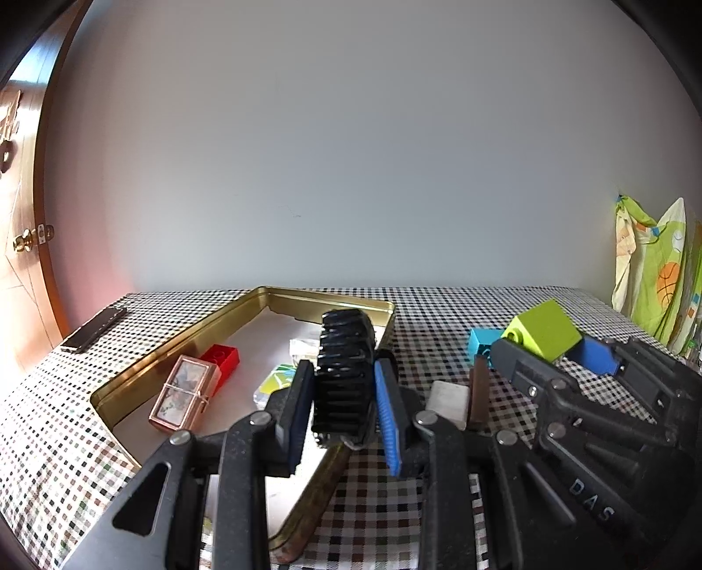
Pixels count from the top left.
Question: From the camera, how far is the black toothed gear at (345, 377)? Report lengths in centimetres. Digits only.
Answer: 11.4

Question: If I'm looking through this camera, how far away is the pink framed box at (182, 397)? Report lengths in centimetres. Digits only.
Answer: 15.5

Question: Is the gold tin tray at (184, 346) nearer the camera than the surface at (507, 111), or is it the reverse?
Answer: gold tin tray at (184, 346)

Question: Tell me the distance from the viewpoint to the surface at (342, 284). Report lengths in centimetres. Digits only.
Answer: 46.9

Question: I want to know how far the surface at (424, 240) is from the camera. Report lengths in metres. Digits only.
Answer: 0.443

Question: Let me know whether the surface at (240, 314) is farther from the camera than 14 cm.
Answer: yes

